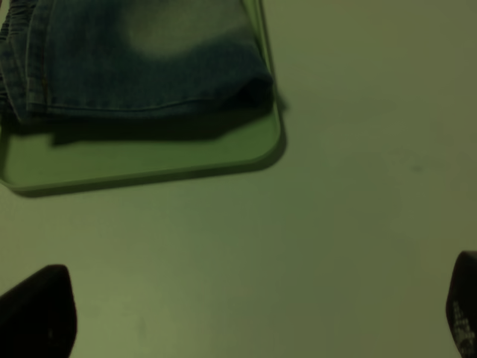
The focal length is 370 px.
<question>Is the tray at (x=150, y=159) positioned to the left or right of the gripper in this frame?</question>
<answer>left</answer>
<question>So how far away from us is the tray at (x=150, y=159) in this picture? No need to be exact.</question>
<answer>about 0.35m</answer>
